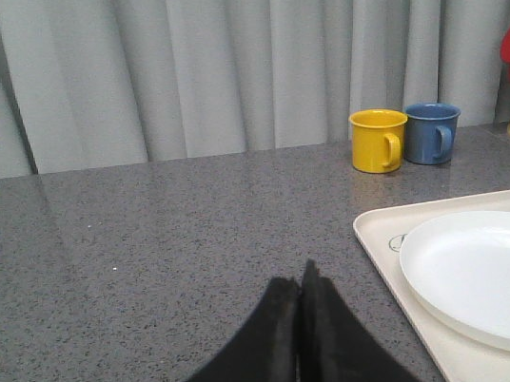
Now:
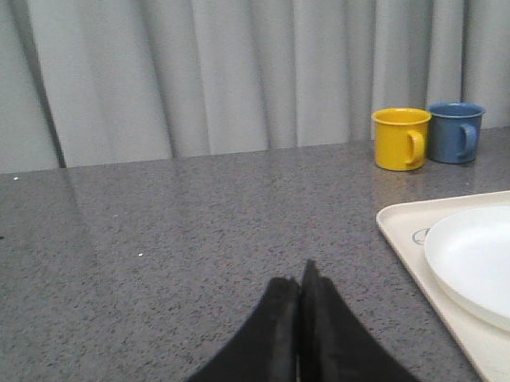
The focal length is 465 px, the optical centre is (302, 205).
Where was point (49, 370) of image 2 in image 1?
out of view
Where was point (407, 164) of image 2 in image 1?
[384, 167]
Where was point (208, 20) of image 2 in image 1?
[181, 22]
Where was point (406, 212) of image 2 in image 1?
[383, 217]
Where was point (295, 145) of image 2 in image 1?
[273, 147]
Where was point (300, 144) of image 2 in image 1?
[277, 146]
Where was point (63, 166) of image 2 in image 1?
[34, 173]
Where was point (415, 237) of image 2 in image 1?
[391, 243]
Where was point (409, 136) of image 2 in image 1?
[386, 139]
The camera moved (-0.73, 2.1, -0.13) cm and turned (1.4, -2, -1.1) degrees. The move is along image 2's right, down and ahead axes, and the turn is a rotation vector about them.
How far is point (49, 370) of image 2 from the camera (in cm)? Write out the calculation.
In image 1: out of view, so can't triangulate
Depth by eye ≈ 32.8 cm
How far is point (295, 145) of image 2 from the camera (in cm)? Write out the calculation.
In image 1: (273, 147)
Lens distortion: small
Corrected for the turn = (273, 147) rotated by (-1.4, 2, 1.1) degrees = (290, 158)
Shift in y = 158 − 145 = 13 px
Pixels from centre = 158 − 205 = -47 px
Depth = (focal length × move down − pixels from centre × move ahead) / shift = (465 × 2.1 − (-47) × (-0.13)) / 13 = (976.5 − 6.11) / 13 = 970.39 / 13 = 74.6 cm
